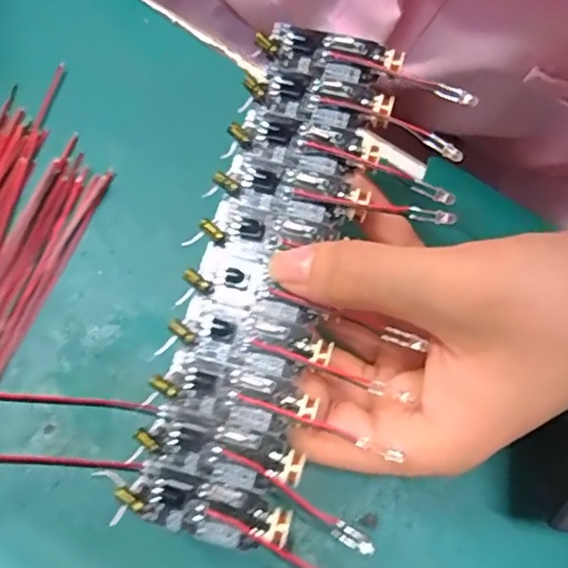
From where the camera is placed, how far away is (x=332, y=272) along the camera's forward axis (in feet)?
0.526

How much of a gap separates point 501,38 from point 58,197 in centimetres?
17.2

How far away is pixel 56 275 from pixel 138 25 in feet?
0.405

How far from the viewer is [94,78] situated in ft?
0.850

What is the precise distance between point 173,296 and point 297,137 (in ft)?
0.257

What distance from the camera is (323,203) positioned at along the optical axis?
0.185 meters

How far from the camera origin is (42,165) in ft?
0.793

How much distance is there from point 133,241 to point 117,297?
23 millimetres

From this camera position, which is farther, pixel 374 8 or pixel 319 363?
pixel 374 8

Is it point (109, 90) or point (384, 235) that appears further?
point (109, 90)

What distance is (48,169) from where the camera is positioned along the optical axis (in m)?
0.241

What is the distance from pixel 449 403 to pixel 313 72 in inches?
4.35

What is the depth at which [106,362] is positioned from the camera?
0.219 meters

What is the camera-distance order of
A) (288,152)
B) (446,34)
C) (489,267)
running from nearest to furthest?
(489,267)
(288,152)
(446,34)

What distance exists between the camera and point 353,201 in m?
0.183

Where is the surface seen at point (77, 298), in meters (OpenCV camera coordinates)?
(-0.077, 0.006, 0.226)

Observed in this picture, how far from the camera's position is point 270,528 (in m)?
0.162

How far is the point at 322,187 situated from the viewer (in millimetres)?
187

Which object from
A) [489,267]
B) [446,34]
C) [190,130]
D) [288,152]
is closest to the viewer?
[489,267]

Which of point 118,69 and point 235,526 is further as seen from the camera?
point 118,69

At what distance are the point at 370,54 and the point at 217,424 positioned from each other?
125 millimetres

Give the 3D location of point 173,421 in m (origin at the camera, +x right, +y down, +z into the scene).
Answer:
(-0.031, 0.039, 0.172)

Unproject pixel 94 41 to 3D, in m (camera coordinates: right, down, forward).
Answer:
(-0.083, -0.106, 0.266)
